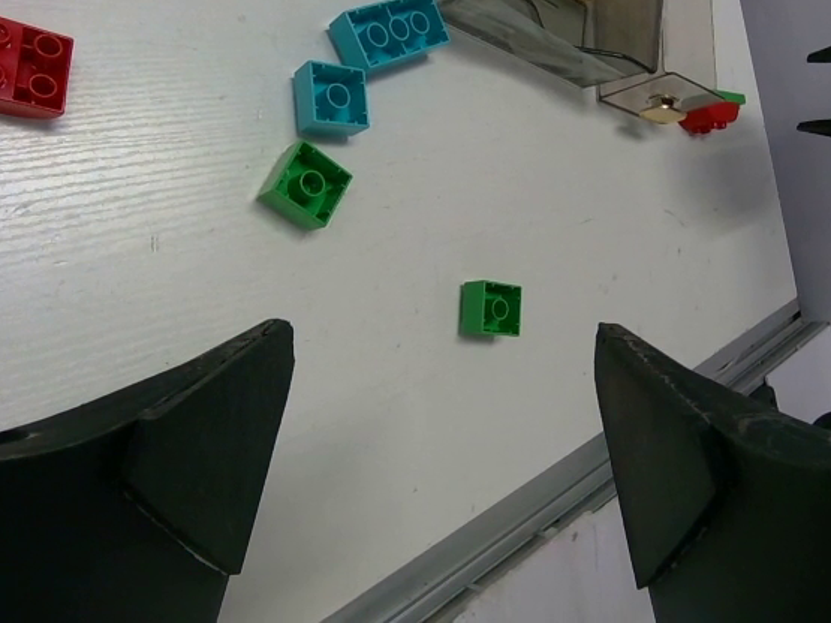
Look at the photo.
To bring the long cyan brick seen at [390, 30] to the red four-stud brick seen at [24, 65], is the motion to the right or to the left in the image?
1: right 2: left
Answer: 2
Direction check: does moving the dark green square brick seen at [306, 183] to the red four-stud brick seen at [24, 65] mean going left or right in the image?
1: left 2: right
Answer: 1
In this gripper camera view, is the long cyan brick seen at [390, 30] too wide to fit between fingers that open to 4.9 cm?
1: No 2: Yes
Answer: 1
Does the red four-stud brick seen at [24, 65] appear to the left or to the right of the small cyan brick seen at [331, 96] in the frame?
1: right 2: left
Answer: 2
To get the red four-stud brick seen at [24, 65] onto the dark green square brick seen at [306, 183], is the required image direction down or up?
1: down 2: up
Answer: 1
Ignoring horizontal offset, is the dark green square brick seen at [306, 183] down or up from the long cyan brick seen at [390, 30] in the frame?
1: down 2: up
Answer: 1
